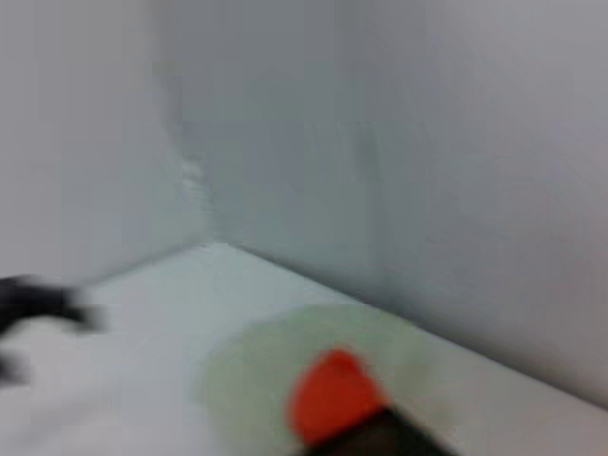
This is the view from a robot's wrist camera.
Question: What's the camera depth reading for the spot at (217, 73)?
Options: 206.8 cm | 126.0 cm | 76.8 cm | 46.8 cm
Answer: 76.8 cm

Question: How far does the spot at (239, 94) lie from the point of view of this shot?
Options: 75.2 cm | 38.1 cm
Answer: 75.2 cm

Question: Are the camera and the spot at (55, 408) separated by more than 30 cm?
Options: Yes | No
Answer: Yes

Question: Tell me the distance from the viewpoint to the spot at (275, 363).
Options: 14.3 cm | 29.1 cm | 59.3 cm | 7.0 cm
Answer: 59.3 cm

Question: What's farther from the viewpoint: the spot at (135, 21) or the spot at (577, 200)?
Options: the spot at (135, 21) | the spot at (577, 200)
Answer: the spot at (135, 21)

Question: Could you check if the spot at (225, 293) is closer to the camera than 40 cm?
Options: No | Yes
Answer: No

